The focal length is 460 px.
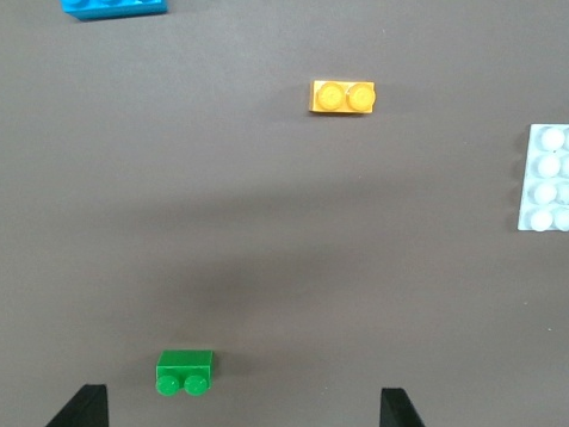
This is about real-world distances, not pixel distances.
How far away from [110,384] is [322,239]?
320 millimetres

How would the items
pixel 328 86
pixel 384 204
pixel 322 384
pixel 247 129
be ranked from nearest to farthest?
pixel 328 86
pixel 247 129
pixel 384 204
pixel 322 384

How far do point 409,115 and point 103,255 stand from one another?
0.384m

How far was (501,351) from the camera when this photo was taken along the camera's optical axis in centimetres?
60.2

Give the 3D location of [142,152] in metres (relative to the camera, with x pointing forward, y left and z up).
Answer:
(0.505, 0.156, 0.067)

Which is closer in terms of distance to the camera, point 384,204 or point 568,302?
point 384,204

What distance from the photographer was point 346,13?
492 mm

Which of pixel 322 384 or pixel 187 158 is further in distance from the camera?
pixel 322 384

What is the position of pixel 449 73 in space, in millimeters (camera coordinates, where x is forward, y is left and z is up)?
(517, -182, 155)

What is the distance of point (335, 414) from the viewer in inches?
23.74

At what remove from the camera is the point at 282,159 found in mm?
521

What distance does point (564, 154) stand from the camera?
0.542m

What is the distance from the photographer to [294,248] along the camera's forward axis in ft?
1.791

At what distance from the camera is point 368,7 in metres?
0.493

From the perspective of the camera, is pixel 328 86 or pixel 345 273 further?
pixel 345 273

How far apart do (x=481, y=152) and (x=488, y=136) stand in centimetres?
1.9

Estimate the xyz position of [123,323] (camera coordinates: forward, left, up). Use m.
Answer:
(0.548, 0.194, -0.133)

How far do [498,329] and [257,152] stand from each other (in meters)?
0.384

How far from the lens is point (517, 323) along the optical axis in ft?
1.953

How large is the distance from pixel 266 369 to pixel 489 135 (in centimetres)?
38.9

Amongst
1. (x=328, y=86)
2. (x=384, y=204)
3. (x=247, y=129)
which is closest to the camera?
(x=328, y=86)

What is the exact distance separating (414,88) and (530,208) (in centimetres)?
20.3

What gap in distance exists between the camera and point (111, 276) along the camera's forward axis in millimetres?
533
